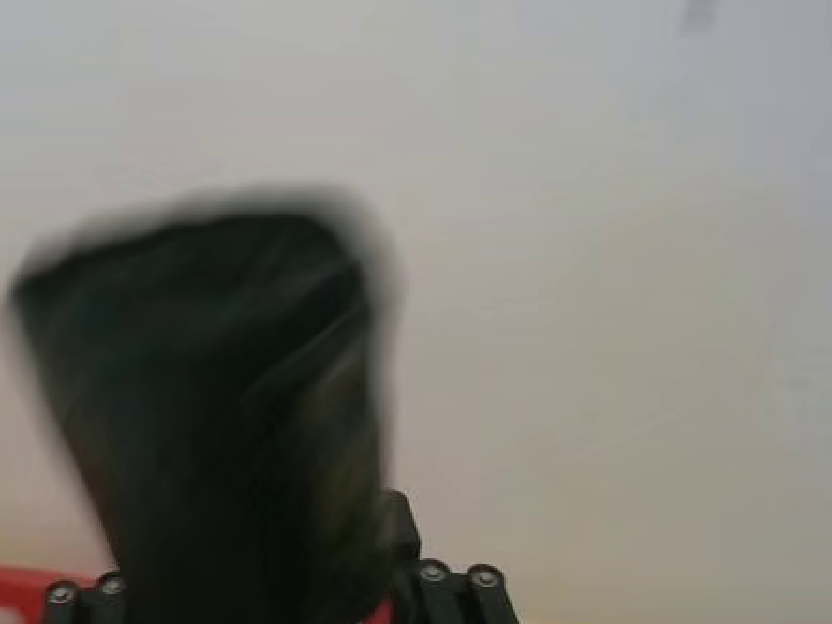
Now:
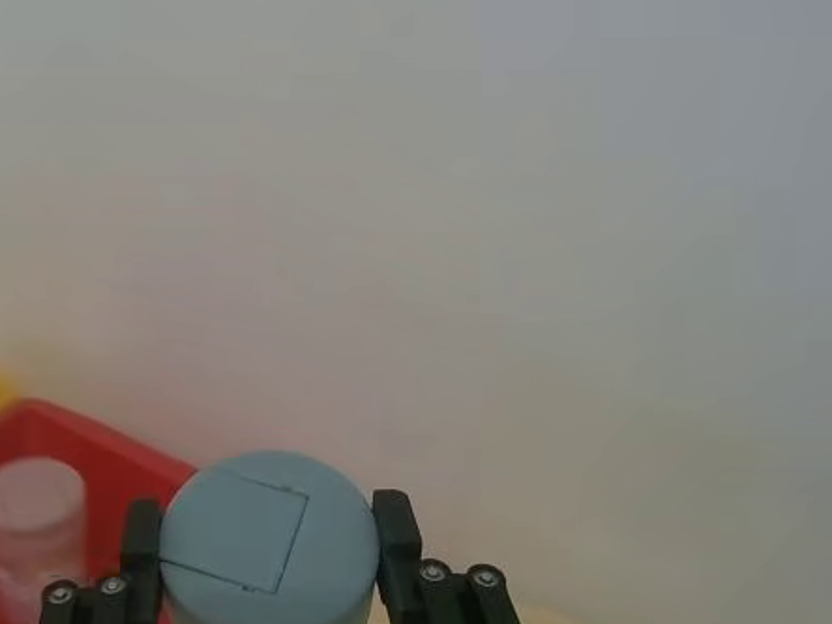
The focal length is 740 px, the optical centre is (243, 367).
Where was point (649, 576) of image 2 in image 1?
[563, 557]
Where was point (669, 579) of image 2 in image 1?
[581, 554]
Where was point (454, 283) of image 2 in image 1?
hidden
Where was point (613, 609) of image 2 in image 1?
[550, 604]
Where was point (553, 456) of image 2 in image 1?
[440, 471]
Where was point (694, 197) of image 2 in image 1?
[449, 211]
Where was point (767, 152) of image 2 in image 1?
[482, 161]
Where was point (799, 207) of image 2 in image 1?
[523, 194]
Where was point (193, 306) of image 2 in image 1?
hidden
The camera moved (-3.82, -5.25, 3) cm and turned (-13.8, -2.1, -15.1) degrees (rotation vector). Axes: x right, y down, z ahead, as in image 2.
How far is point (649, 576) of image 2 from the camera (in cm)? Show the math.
Same point in image 1: (563, 557)
Lens distortion: small
With the camera's turn undone = (563, 557) rotated by (13.8, 2.1, 15.1) degrees = (544, 455)
Shift in y = 455 - 576 = -121 px
Pixels from centre = 455 - 367 = 88 px
Depth = (focal length * move down - pixels from centre * move ahead) / shift = (740 * (-5.25) - 88 * 3) / (-121) = (-3885 - 264) / (-121) = -4149 / (-121) = 34.3 cm
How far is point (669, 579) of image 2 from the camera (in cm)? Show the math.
Same point in image 1: (581, 554)
Lens distortion: small
With the camera's turn undone = (581, 554) rotated by (13.8, 2.1, 15.1) degrees = (562, 457)
Shift in y = 457 - 579 = -122 px
Pixels from centre = 457 - 367 = 90 px
Depth = (focal length * move down - pixels from centre * move ahead) / shift = (740 * (-5.25) - 90 * 3) / (-122) = (-3885 - 270) / (-122) = -4155 / (-122) = 34.1 cm
